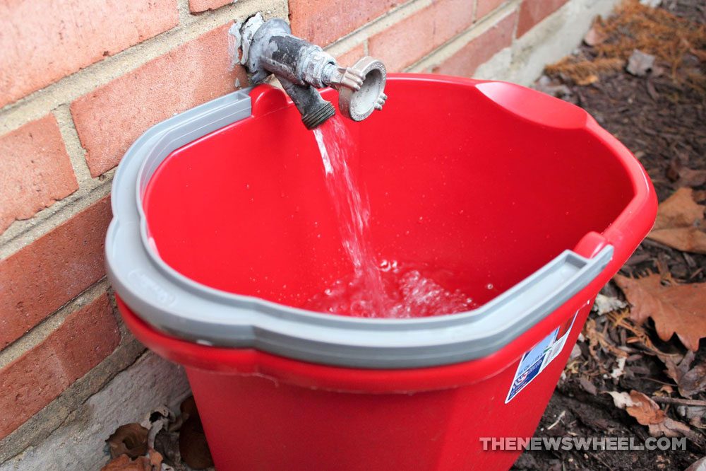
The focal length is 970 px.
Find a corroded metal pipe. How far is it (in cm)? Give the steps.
Location: (308, 71)
Opposite edges: (235, 35), (382, 107)
Size in pixels = √((382 - 235)² + (107 - 35)²) = 164 px
True size ≈ 10.4 cm
Distance = focal length × true size / size in pixels = 970 × 10.4 / 164 = 61.5 cm
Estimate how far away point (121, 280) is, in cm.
48.8
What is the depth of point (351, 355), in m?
0.463
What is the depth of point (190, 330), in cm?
47.2
